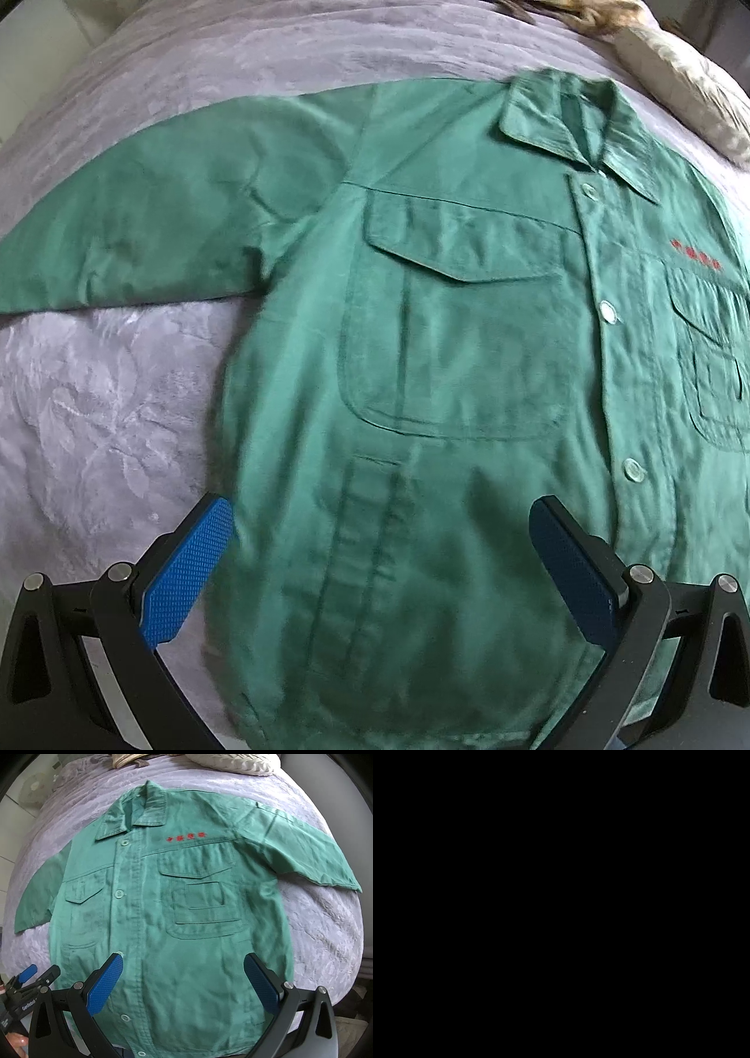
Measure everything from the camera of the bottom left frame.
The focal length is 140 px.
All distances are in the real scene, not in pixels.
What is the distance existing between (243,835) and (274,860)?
7.8 cm

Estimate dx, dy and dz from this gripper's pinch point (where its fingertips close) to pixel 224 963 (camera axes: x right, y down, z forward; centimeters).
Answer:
(5.5, 3.3, 6.1)

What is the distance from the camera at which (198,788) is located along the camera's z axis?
26.7 cm

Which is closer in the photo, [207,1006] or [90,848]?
[207,1006]

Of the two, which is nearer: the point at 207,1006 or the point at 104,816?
the point at 207,1006

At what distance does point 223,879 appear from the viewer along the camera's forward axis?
229 millimetres

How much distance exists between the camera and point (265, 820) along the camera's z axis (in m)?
0.23

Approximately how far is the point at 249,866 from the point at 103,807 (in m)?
0.44

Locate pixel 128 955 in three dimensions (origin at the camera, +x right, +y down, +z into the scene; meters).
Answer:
(-0.086, 0.065, 0.206)

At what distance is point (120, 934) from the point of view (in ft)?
0.73

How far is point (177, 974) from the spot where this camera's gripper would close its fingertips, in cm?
7.7

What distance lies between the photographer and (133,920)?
0.23m

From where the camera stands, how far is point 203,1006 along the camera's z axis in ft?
0.56

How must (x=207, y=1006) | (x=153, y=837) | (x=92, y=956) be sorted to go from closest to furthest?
(x=207, y=1006)
(x=92, y=956)
(x=153, y=837)

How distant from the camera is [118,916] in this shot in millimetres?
234

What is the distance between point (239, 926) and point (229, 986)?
0.293 feet

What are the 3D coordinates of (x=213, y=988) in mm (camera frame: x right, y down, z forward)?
(40, 101, 177)

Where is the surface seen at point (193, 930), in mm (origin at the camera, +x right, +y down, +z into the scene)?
(14, 24, 213)

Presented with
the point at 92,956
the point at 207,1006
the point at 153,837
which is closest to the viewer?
the point at 207,1006

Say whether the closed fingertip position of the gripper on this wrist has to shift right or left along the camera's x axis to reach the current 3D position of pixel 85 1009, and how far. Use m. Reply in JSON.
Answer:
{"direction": "left", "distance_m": 0.049}

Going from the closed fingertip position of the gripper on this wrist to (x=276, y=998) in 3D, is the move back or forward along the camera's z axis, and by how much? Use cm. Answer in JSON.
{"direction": "back", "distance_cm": 7.3}

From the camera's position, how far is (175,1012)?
0.17 metres

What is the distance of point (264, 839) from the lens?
0.23 metres

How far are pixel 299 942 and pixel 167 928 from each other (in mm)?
226

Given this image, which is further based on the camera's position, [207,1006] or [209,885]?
[209,885]

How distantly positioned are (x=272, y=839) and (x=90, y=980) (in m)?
0.34

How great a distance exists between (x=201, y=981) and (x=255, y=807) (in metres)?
0.37
